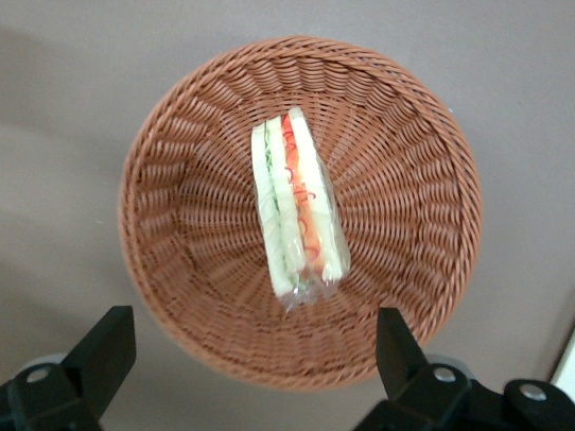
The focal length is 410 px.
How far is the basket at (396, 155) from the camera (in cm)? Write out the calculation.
Actual span ≈ 29.1 cm
Edge pixels: (151, 308), (450, 115)
Span in pixels = √((450 − 151)² + (308 − 115)²) = 356 px
Distance = focal length × actual span ÷ span in pixels = 410 × 29.1 ÷ 356 = 33.5 cm
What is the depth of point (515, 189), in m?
0.379
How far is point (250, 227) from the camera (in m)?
0.378
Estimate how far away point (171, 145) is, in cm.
34.7
